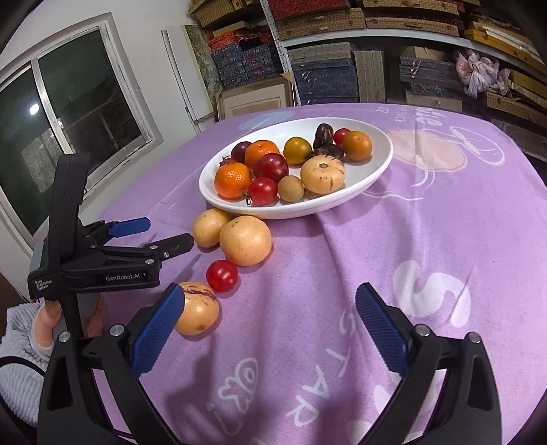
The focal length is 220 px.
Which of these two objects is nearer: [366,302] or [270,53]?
[366,302]

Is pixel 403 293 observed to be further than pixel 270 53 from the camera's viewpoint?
No

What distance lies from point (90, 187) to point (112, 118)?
481mm

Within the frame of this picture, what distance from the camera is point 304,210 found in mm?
179

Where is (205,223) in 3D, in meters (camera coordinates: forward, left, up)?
(0.208, 0.069, -0.001)

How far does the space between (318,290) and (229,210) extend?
109 mm

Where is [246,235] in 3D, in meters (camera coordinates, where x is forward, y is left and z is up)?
(0.172, 0.021, -0.010)

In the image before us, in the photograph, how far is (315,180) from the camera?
20.2cm

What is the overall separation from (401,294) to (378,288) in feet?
0.06

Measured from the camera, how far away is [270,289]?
16.7cm

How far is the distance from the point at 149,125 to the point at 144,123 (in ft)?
0.15

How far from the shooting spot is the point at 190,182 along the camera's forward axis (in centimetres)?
37.0

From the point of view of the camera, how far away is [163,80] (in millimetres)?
1102

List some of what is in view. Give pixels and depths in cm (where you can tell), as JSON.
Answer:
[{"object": "striped yellow fruit", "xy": [198, 312], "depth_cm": 13.5}, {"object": "cherry tomato", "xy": [221, 276], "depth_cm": 16.4}, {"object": "white oval plate", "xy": [377, 157]}, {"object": "window", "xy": [74, 112]}]

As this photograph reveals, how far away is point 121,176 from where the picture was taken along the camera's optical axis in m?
1.07

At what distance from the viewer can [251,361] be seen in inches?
4.92

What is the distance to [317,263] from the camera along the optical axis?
17.3 centimetres
